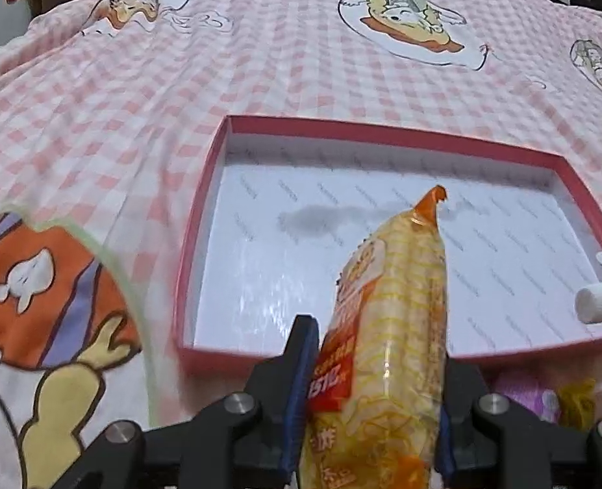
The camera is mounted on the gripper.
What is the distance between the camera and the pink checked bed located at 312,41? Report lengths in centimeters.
48.1

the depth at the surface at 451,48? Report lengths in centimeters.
59.2

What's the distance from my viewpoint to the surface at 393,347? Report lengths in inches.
3.2

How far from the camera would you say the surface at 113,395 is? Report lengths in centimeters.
16.8

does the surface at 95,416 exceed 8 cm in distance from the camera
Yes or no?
yes

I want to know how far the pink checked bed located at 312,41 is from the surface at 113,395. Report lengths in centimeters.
47.5

